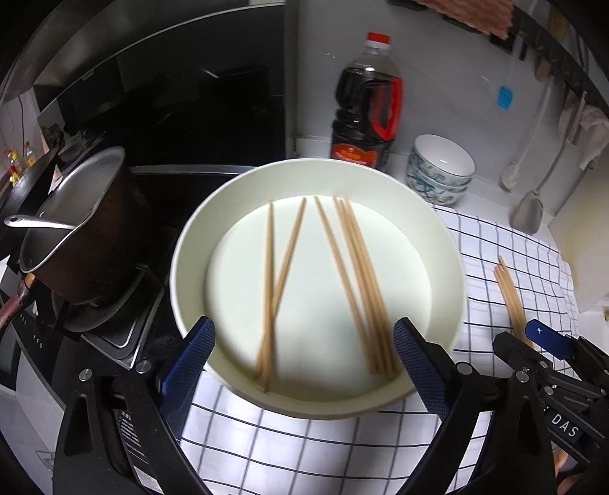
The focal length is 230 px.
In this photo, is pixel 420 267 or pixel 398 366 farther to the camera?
pixel 420 267

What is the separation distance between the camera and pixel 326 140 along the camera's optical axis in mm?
410

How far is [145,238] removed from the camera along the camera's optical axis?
228 mm

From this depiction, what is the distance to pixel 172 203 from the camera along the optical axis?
358 mm

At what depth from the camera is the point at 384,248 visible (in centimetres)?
28.0

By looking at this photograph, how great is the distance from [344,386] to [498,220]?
0.461m

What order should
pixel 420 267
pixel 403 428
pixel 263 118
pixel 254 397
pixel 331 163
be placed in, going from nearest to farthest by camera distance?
pixel 254 397 → pixel 403 428 → pixel 420 267 → pixel 331 163 → pixel 263 118

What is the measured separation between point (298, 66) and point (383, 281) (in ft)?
1.199

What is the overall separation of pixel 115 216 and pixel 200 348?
180mm

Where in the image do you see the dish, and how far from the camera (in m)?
[315,183], 0.310 m

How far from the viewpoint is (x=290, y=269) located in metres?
0.258

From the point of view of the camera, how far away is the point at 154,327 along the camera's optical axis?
23.2cm

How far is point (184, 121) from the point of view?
32.6 cm

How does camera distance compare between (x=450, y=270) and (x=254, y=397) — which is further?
(x=450, y=270)

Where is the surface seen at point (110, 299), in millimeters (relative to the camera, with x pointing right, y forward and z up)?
(-223, 198, -51)

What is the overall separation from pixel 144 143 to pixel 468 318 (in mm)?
659

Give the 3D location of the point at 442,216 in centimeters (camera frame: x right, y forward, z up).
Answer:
(22.5, 33.1, 6.3)

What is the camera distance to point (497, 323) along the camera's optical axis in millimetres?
242
